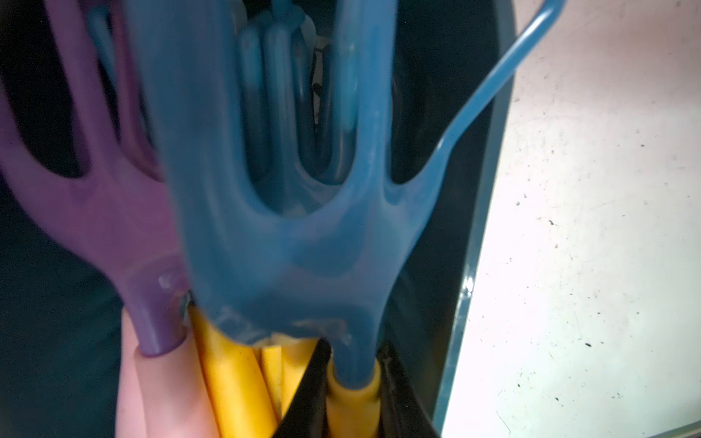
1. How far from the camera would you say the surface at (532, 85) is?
13.8 cm
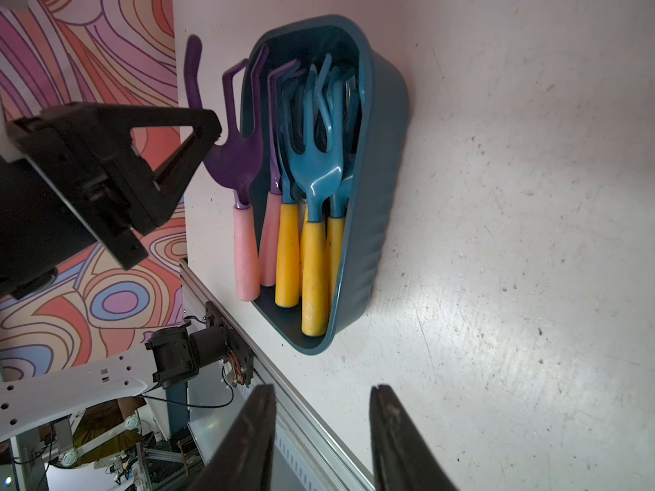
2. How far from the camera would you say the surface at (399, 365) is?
25.4 cm
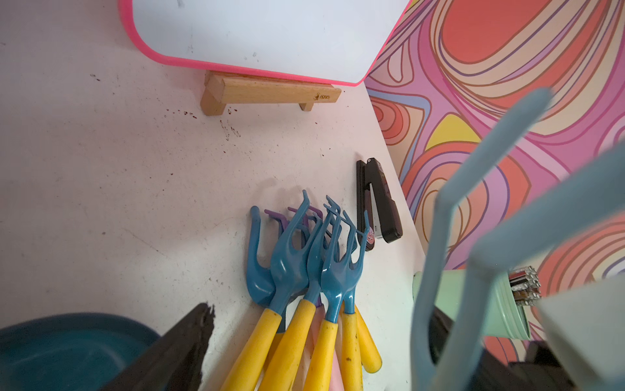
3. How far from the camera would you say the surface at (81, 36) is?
16.7 cm
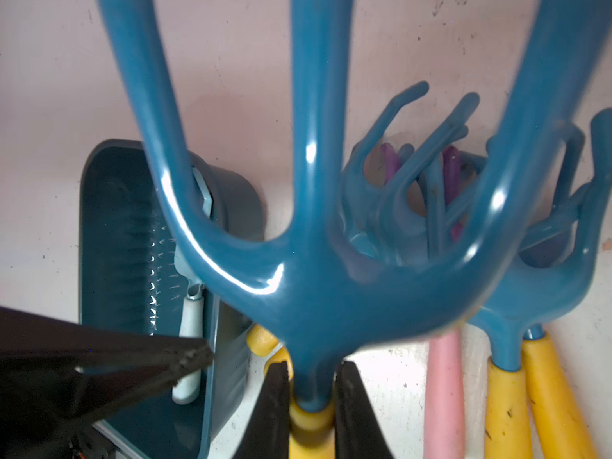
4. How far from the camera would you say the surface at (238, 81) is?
23.0 cm
